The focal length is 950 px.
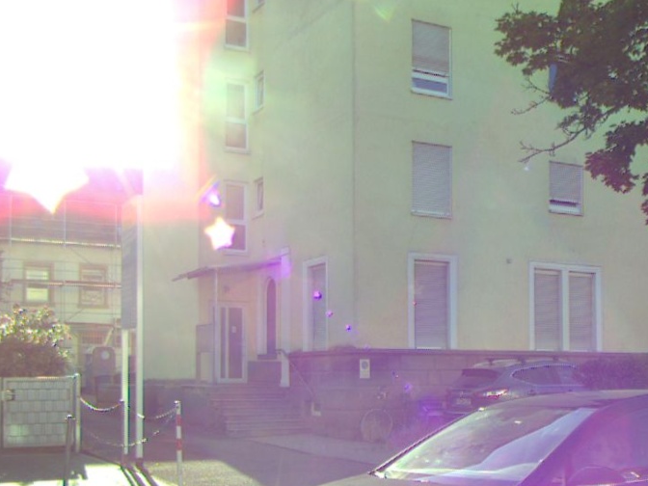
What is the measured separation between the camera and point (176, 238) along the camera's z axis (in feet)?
87.0

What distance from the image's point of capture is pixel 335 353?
822 inches

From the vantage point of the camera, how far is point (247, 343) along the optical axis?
25579 mm

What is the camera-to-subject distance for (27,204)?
5150 cm

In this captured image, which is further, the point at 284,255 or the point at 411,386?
the point at 284,255

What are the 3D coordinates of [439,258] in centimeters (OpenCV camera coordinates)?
(268, 37, 2202)

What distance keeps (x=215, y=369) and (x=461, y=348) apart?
7.15 meters

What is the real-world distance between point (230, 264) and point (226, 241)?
5.14 meters

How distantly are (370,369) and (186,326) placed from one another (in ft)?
22.4

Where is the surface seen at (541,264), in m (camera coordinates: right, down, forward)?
(5.40, 0.53, 23.34)

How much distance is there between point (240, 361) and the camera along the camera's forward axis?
25.7 metres

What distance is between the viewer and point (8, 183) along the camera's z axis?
172 ft

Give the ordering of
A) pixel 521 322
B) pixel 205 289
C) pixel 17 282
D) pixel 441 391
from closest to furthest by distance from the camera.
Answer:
pixel 441 391, pixel 521 322, pixel 205 289, pixel 17 282

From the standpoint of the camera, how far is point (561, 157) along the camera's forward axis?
940 inches

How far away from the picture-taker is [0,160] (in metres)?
53.7

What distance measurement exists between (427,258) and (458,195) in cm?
166

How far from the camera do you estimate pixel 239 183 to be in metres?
26.3

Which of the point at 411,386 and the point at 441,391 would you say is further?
the point at 411,386

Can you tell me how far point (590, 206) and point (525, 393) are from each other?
8.07 metres

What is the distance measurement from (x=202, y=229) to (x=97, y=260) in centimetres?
2676

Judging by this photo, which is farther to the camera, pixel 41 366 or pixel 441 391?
pixel 41 366

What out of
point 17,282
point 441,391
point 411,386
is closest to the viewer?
point 441,391

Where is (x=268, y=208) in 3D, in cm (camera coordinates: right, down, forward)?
(-139, -80, 2466)
